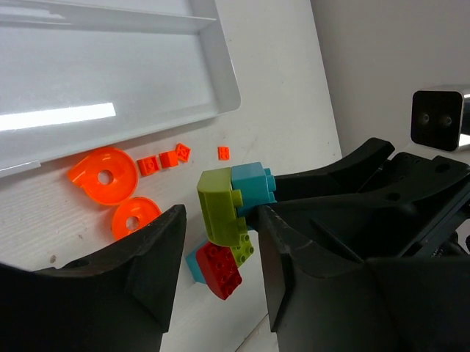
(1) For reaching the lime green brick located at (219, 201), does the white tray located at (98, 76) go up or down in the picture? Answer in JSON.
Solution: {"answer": "down"}
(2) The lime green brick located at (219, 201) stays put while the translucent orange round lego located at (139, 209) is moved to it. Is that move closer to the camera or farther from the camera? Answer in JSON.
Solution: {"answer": "closer"}
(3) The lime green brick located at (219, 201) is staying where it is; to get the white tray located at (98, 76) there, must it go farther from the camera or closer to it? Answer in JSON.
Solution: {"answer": "closer"}
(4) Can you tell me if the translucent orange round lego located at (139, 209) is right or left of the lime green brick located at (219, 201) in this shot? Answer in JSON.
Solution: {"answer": "left"}
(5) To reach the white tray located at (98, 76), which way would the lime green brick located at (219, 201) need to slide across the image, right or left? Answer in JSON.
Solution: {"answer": "left"}
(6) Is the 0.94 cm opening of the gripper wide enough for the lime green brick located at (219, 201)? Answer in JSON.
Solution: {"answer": false}
